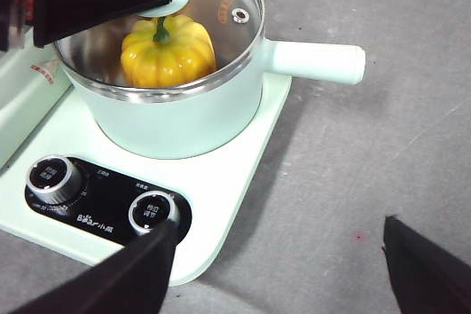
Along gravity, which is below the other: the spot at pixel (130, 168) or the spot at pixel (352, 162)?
spot at pixel (352, 162)
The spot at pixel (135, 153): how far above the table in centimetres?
5.7
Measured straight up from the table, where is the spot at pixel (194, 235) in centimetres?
5.5
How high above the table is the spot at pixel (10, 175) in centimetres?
5.8
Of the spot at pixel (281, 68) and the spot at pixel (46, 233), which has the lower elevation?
spot at pixel (46, 233)
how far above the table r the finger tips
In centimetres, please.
23.1
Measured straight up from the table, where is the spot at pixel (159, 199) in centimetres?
7.4
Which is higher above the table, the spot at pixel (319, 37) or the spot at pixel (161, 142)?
spot at pixel (161, 142)
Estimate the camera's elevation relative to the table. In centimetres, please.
35.1
